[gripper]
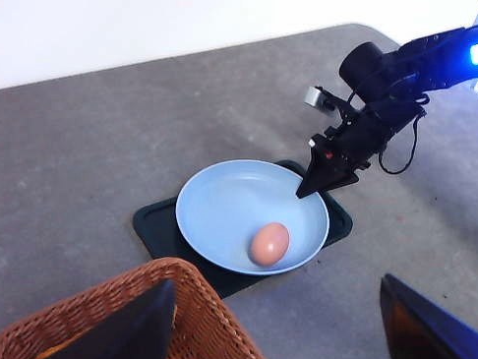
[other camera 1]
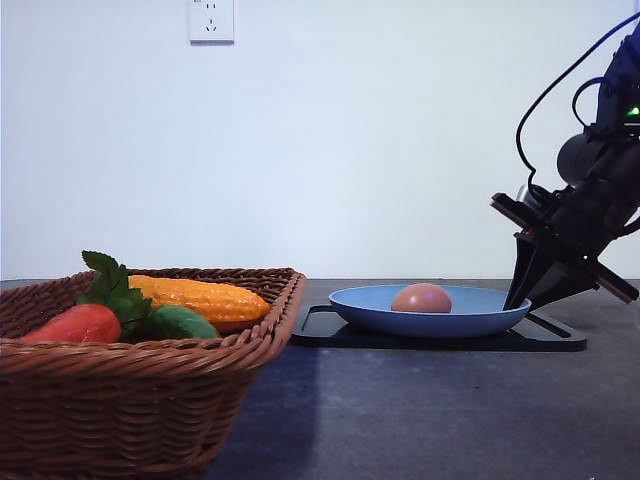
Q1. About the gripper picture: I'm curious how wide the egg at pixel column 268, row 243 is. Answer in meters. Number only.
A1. 0.049

